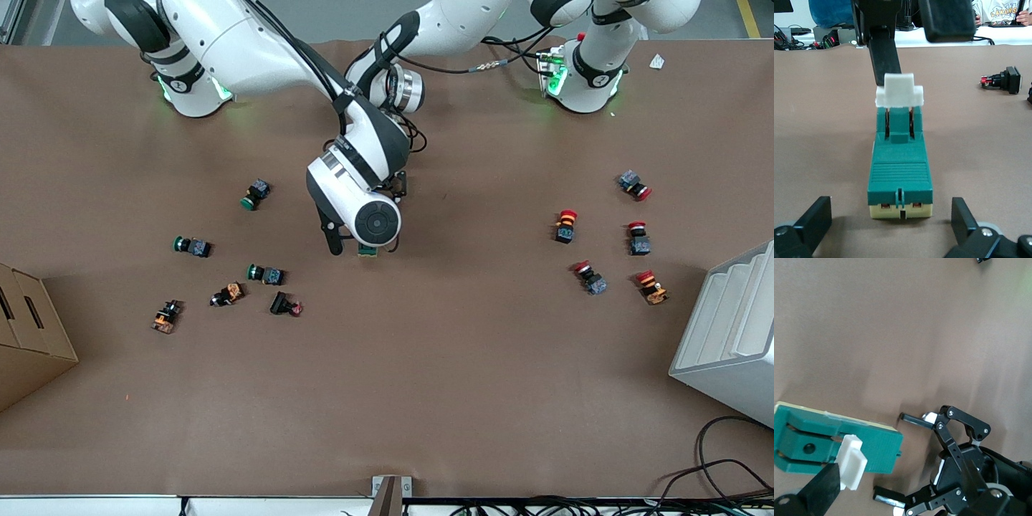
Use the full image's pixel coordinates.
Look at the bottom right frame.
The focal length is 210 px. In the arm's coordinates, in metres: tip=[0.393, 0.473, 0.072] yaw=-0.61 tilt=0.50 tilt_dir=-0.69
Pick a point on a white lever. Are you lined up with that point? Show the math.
White lever: at (851, 462)
Going straight down, the gripper lands at: (880, 442)
Error right in the picture ~ -0.037 m
Error up in the picture ~ 0.012 m (as if seen from straight overhead; perspective puts the point's pixel below the landing spot)
Picture right, in the arm's axes = (cos(yaw), sin(yaw)) = (cos(-0.61), sin(-0.61)) = (0.820, -0.573)
Picture up, in the arm's axes = (-sin(yaw), cos(yaw)) = (0.573, 0.820)
Move = error right * picture right + error up * picture up = -0.037 * (0.820, -0.573) + 0.012 * (0.573, 0.820) = (-0.023, 0.031) m
New position = tip + move = (0.393, 0.473) + (-0.023, 0.031) = (0.370, 0.504) m
Distance to move = sqrt((-0.023)**2 + 0.031**2) = 0.039 m
Lined up (within 0.02 m)? 0.039 >= 0.02, so no
